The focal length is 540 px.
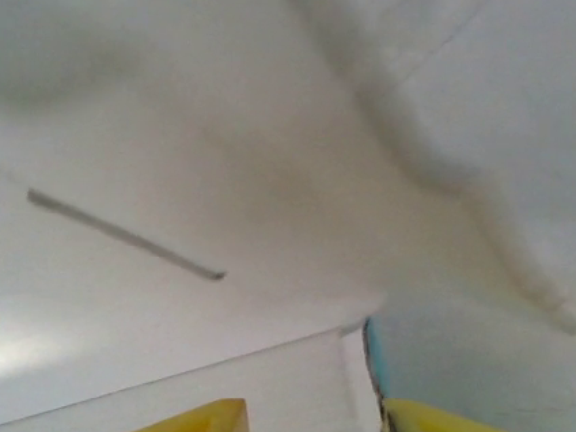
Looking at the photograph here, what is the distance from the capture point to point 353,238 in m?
0.155

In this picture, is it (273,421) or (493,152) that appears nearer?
(493,152)

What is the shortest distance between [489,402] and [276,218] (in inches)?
3.10

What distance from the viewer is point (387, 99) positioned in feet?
0.479

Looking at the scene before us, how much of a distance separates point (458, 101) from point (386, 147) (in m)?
0.023

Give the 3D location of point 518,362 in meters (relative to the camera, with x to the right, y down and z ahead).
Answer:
(0.058, 0.037, 0.132)

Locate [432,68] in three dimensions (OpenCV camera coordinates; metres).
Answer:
(0.037, -0.038, 0.137)

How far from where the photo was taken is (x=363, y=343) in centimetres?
15.3

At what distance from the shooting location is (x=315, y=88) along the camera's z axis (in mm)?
159

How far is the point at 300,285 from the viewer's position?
0.160 metres

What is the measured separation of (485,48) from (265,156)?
0.069m

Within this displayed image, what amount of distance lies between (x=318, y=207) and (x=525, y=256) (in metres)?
0.058

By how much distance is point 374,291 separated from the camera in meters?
0.155

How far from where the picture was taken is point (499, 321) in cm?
13.4

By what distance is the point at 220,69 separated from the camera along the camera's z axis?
17.2cm

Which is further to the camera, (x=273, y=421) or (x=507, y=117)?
(x=273, y=421)
